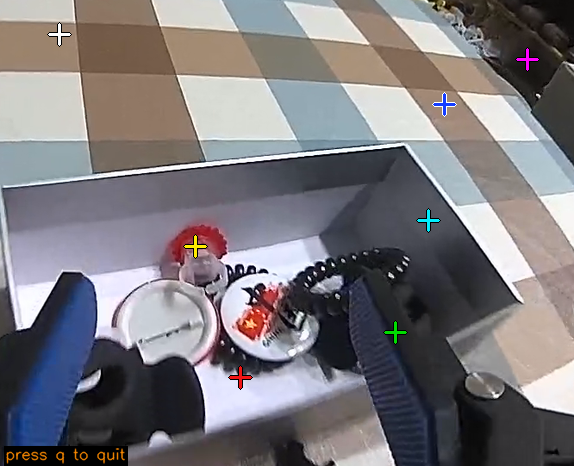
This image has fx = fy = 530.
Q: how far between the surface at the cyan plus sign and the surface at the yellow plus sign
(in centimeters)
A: Approximately 10.6 cm
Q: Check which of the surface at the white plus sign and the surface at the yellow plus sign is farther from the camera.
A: The surface at the white plus sign
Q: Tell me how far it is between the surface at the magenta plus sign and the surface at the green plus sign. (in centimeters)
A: Approximately 168.3 cm
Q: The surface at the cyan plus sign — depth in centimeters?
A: Approximately 24.1 cm
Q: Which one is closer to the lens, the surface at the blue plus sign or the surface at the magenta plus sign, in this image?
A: The surface at the blue plus sign
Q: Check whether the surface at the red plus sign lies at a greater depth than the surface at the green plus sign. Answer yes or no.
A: Yes
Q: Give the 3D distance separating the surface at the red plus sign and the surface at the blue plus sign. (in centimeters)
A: Approximately 30.7 cm
